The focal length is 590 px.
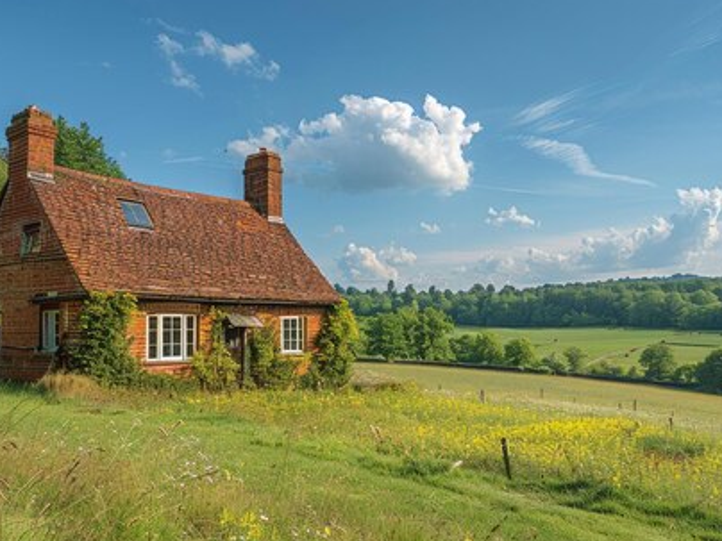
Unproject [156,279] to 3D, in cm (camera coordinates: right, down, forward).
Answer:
(-717, 33, 2085)

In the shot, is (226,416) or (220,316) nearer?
(226,416)

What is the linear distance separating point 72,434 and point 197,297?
11.2 meters

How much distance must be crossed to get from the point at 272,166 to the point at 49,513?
81.5 feet

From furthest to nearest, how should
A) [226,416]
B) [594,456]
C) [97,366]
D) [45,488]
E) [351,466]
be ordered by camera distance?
1. [97,366]
2. [226,416]
3. [594,456]
4. [351,466]
5. [45,488]

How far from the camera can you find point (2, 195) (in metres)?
22.5

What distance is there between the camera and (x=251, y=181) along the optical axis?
1153 inches

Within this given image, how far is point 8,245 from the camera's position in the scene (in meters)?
22.0

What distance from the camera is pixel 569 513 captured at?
8692 millimetres

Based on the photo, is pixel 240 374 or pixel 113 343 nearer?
pixel 113 343

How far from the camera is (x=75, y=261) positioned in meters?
19.4

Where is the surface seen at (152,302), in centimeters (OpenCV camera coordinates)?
(-720, 113, 2055)

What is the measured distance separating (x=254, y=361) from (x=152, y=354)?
159 inches

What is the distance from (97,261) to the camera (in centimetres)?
1990

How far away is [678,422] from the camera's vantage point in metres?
29.5

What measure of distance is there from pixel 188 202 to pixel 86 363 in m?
9.51

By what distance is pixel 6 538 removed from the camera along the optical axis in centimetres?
345

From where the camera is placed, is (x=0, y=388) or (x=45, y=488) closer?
(x=45, y=488)

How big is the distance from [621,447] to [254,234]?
17.7 metres

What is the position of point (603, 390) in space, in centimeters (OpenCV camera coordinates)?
(2185, 1082, 5236)

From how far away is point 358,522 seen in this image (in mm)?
6285

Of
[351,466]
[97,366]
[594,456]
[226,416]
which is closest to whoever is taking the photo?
[351,466]

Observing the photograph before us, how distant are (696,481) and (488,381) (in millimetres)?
43293
